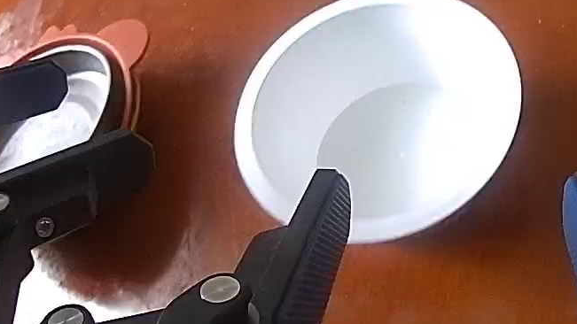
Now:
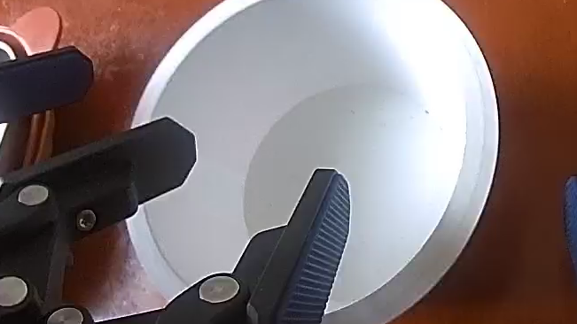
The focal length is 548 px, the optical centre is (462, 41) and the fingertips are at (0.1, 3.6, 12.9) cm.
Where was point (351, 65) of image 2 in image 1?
[408, 66]
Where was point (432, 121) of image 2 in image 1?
[470, 108]
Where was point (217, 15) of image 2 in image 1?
[302, 26]
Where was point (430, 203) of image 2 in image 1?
[463, 168]
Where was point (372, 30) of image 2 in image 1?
[427, 39]
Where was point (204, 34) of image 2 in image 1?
[293, 39]
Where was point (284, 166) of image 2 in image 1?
[348, 148]
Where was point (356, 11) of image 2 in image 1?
[415, 23]
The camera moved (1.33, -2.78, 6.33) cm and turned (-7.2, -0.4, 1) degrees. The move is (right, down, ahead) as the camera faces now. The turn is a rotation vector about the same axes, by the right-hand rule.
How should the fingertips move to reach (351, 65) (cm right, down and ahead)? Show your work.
Match in image 1: (408, 66)
Lens distortion: small
Without the rotation = (408, 66) rotated by (7.2, 0.4, -1) degrees = (412, -2)
Parallax in y = -2 − 65 = -67 px
Pixels from centre = -2 − 41 = -43 px
Depth = (focal length × move down − pixels from centre × move ahead) ÷ parallax = (548 × (-2.78) − (-43) × 6.33) ÷ (-67) = (-1523.44 − (-272.19)) ÷ (-67) = -1251.25 ÷ (-67) = 18.7 cm
Right of the camera = (x − centre x) × depth ÷ focal length = (351 − 462) × 18.7 ÷ 548 = -3.8 cm
Down from the camera = (y − centre y) × depth ÷ focal length = (65 − 41) × 18.7 ÷ 548 = 0.8 cm
Offset = (right, down, depth) − fingertips = (-3.8, 0.8, 18.7) − (0.1, 3.6, 12.9) = (-3.9, -2.8, 5.8) cm
Between the fingers? no
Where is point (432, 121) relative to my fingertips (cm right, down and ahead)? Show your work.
Match in image 1: (470, 108)
Lens distortion: small
Without the rotation = (470, 108) rotated by (7.2, 0.4, -1) degrees = (474, 39)
Parallax in y = 39 − 121 = -82 px
Pixels from centre = 39 − 41 = -2 px
Depth = (focal length × move down − pixels from centre × move ahead) ÷ parallax = (548 × (-2.78) − (-2) × 6.33) ÷ (-82) = (-1523.44 − (-12.66)) ÷ (-82) = -1510.78 ÷ (-82) = 18.4 cm
Right of the camera = (x − centre x) × depth ÷ focal length = (432 − 462) × 18.4 ÷ 548 = -1.0 cm
Down from the camera = (y − centre y) × depth ÷ focal length = (121 − 41) × 18.4 ÷ 548 = 2.7 cm
Offset = (right, down, depth) − fingertips = (-1.0, 2.7, 18.4) − (0.1, 3.6, 12.9) = (-1.1, -0.9, 5.5) cm
Between the fingers? no
